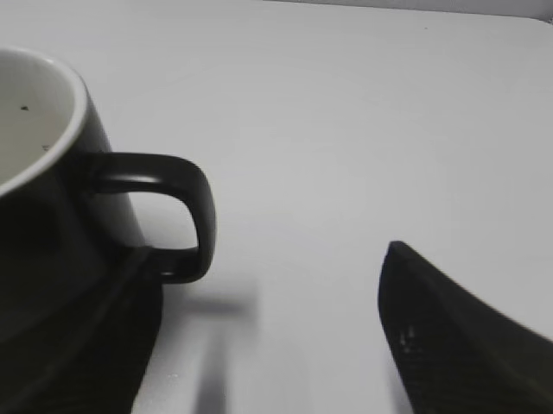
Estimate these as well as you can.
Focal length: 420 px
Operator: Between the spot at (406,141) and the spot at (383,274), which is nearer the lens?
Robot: The spot at (383,274)
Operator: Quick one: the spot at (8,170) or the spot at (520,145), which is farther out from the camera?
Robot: The spot at (520,145)
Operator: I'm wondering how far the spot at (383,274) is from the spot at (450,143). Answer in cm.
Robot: Approximately 16.0 cm
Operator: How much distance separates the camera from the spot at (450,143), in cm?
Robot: Approximately 25.2 cm
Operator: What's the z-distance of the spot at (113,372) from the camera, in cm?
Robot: Approximately 8.9 cm
